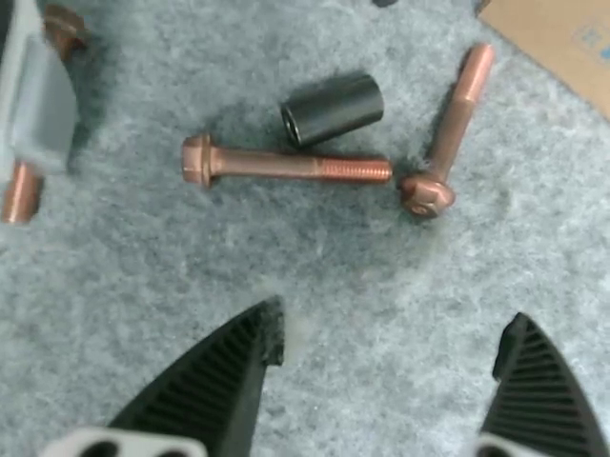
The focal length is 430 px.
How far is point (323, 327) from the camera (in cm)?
15.4
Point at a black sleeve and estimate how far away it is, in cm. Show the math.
Location: (334, 107)
Endpoints: (284, 125), (380, 89)
Apparent size = √((380 - 284)² + (125 - 89)²) = 103 px
Physical size ≈ 3.6 cm
Depth = focal length · physical size / apparent size = 430 · 3.6 / 103 = 15.0 cm
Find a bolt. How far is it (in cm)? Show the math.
Location: (286, 163)
Endpoints: (182, 160), (386, 160)
Apparent size = 386 - 182 = 204 px
Physical size ≈ 7.2 cm
Depth = focal length · physical size / apparent size = 430 · 7.2 / 204 = 15.2 cm
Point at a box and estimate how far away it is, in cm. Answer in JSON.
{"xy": [562, 39], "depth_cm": 16.2}
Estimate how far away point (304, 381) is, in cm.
15.0
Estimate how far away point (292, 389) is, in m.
0.149
